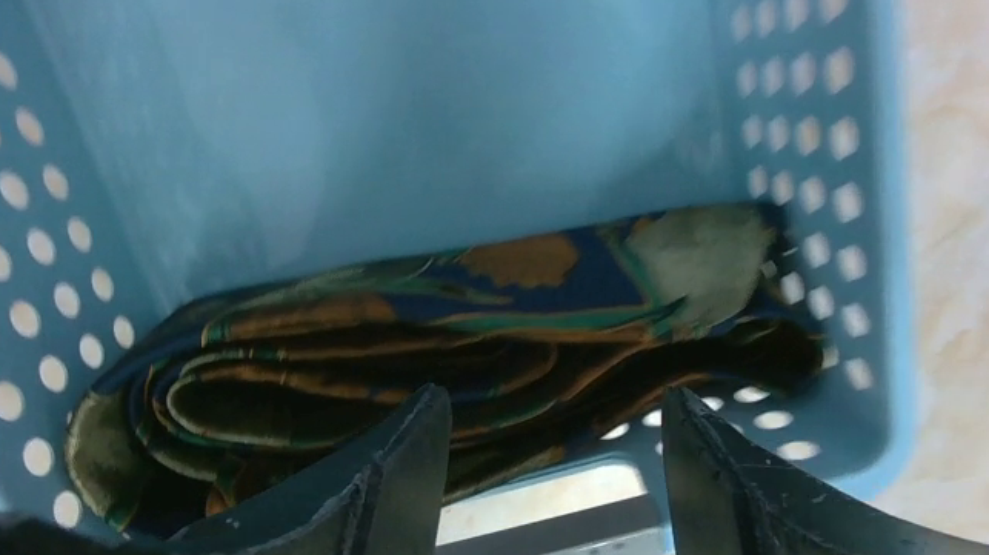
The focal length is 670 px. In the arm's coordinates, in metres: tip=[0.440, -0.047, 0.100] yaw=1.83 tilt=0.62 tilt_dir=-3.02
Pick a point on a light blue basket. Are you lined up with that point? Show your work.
Light blue basket: at (196, 120)
Where the gripper would land, going straight down: (540, 354)
Error right in the image: about -0.101 m
Error up in the image: about 0.063 m
Image right, in the arm's axes = (cos(yaw), sin(yaw)) = (cos(1.83), sin(1.83)) = (-0.256, 0.967)
Image up, in the arm's axes = (-sin(yaw), cos(yaw)) = (-0.967, -0.256)
Move = error right * image right + error up * image up = -0.101 * (-0.256, 0.967) + 0.063 * (-0.967, -0.256) = (-0.035, -0.114) m
Goal = tip + move = (0.440, -0.047) + (-0.035, -0.114) = (0.405, -0.161) m
Length of the move = sqrt((-0.035)^2 + (-0.114)^2) = 0.119 m
Lined up (within 0.02 m)? 0.119 >= 0.02, so no
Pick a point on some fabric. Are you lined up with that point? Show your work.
Fabric: at (568, 320)
Where the gripper would land, going straight down: (540, 354)
Error right in the image: about 0.007 m
Error up in the image: about 0.008 m
Image right, in the arm's axes = (cos(yaw), sin(yaw)) = (cos(1.83), sin(1.83)) = (-0.256, 0.967)
Image up, in the arm's axes = (-sin(yaw), cos(yaw)) = (-0.967, -0.256)
Move = error right * image right + error up * image up = 0.007 * (-0.256, 0.967) + 0.008 * (-0.967, -0.256) = (-0.010, 0.005) m
Goal = tip + move = (0.440, -0.047) + (-0.010, 0.005) = (0.430, -0.042) m
Length of the move = sqrt((-0.010)^2 + 0.005^2) = 0.011 m
Lined up (within 0.02 m)? 0.011 < 0.02, so yes
